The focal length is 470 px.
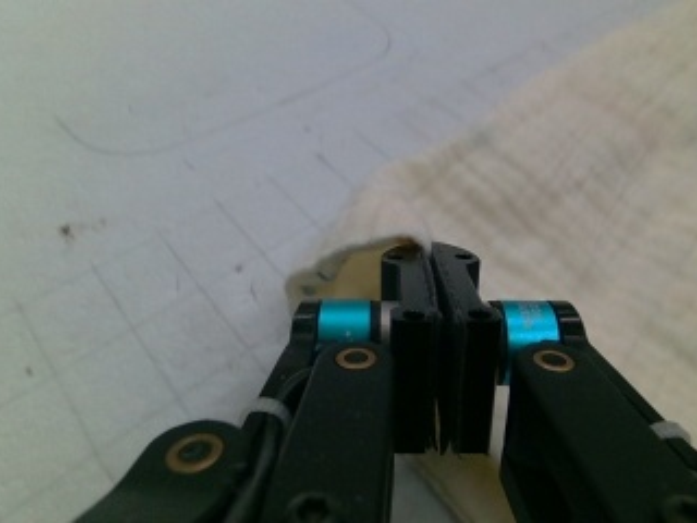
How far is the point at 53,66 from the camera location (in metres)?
0.19

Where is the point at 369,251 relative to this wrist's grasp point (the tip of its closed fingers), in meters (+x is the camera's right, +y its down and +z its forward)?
(-0.011, -0.010, 0.015)

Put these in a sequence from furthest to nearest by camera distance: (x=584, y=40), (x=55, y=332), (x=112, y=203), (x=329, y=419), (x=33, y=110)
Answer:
(x=584, y=40) → (x=33, y=110) → (x=112, y=203) → (x=55, y=332) → (x=329, y=419)

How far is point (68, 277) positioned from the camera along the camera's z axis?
5.36 inches

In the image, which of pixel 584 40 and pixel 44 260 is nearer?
pixel 44 260

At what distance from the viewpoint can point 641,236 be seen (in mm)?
157

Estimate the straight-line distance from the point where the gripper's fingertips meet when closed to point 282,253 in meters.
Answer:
0.05

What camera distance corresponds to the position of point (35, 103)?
18.0cm

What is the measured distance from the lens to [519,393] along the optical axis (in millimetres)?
70

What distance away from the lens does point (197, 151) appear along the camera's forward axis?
169mm

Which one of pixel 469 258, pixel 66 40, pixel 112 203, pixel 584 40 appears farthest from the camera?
pixel 584 40

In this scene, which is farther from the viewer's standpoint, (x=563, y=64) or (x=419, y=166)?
(x=563, y=64)

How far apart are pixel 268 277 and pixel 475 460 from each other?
7.5cm

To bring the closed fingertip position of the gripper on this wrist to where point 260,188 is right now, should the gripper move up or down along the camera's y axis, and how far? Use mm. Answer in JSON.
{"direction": "up", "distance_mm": 32}

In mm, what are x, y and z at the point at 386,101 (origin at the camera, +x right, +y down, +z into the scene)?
(16, -66, 193)

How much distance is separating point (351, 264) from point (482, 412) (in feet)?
0.19

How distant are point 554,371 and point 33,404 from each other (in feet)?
0.38

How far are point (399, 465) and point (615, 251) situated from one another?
103mm

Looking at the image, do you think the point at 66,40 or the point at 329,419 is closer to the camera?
the point at 329,419

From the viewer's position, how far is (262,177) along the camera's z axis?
0.16 metres

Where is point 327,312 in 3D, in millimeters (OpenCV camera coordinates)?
(-4, 9, 85)

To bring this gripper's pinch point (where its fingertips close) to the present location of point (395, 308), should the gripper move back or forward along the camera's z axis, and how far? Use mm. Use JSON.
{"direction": "back", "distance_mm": 32}

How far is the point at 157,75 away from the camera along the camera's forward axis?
0.19 m

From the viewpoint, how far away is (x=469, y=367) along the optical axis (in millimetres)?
77

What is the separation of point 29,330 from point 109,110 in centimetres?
9.1

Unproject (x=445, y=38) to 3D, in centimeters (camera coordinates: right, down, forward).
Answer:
(4.7, -10.9, 22.7)

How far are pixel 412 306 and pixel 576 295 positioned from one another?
0.08 metres
